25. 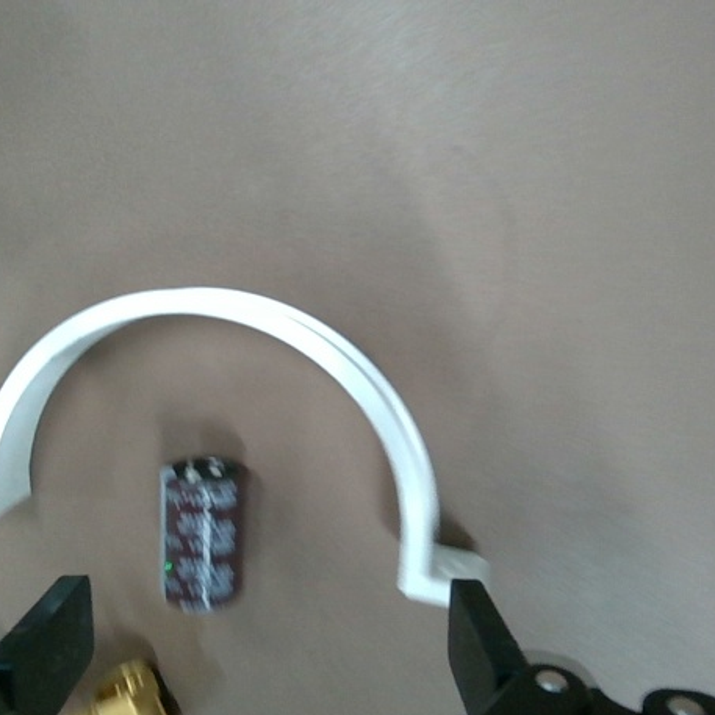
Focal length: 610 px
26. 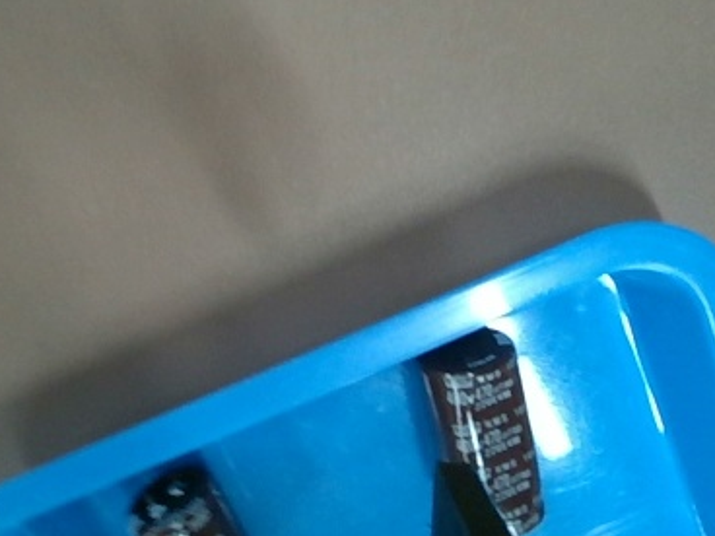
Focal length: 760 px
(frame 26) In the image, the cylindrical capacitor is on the right.
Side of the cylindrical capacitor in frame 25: left.
